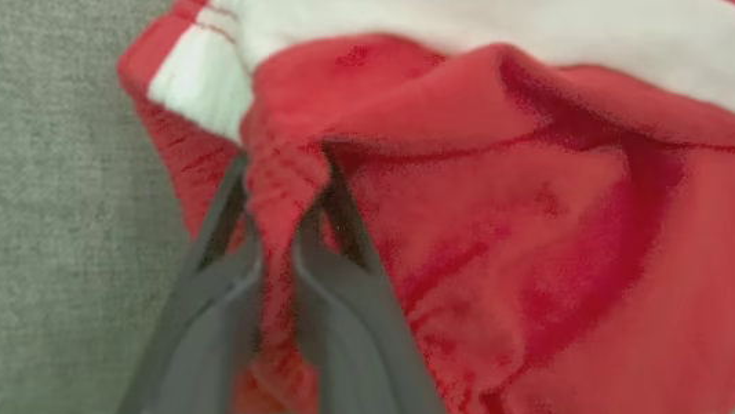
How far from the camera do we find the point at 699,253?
153mm

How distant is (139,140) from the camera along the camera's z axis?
11.2 cm

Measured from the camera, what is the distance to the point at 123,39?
11.5cm

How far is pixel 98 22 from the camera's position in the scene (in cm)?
11.3

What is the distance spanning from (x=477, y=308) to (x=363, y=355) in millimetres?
55

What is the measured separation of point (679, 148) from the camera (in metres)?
0.158

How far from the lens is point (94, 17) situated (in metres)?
0.113

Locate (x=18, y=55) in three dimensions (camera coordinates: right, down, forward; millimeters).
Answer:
(-58, -25, 104)

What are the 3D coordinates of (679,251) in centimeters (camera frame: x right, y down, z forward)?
(6.2, 0.8, 14.9)

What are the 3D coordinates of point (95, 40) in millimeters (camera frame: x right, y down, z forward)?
(-48, -29, 112)

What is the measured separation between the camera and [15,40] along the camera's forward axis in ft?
0.341

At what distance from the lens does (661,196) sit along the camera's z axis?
15.5 centimetres

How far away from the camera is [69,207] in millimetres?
102
